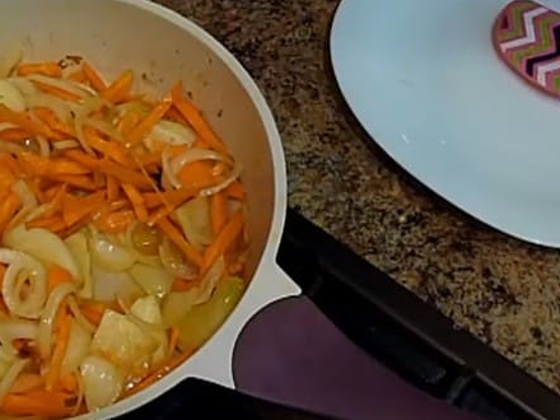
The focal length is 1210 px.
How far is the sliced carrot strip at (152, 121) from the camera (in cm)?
79.5
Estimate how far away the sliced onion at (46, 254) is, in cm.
74.4
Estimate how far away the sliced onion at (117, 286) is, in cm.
75.2
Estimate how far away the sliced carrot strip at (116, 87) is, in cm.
82.4
